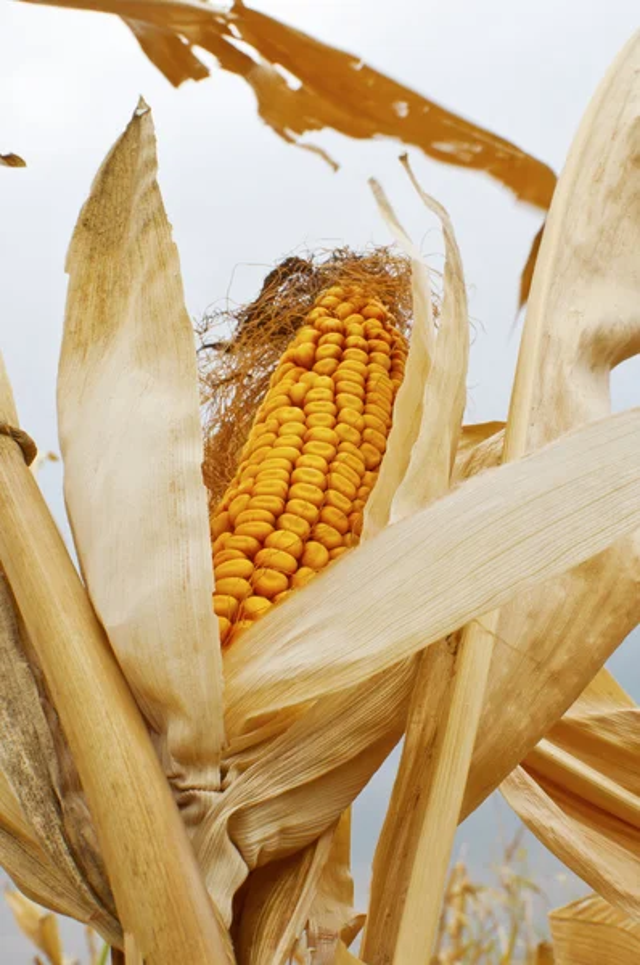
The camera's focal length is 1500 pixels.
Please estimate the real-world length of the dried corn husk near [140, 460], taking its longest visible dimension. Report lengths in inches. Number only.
8

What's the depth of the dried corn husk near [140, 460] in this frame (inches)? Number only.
17

